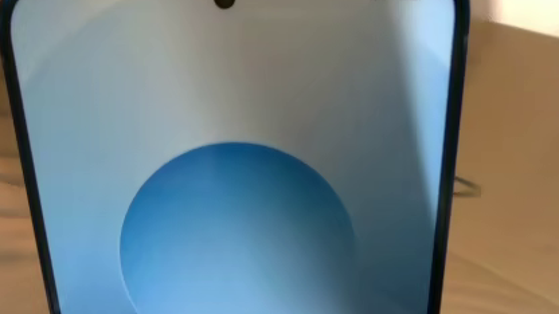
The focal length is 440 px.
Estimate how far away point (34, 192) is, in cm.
8.0
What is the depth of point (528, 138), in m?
0.769
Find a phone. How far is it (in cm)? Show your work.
Position in the image: (237, 105)
Opposite edges: (34, 221), (448, 221)
Apparent span = 448 - 34 = 414 px
Actual span ~ 7.7 cm
Distance = focal length * actual span / apparent span = 440 * 7.7 / 414 = 8.2 cm
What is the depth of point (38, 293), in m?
0.202
